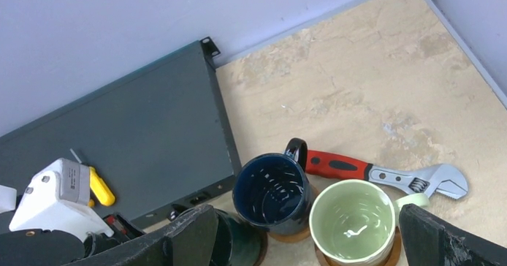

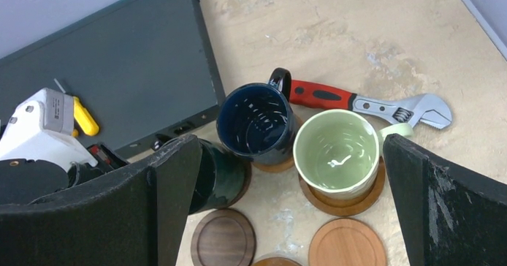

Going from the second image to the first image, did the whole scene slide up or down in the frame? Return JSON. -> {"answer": "down"}
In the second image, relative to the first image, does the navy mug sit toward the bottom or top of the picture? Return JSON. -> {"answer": "top"}
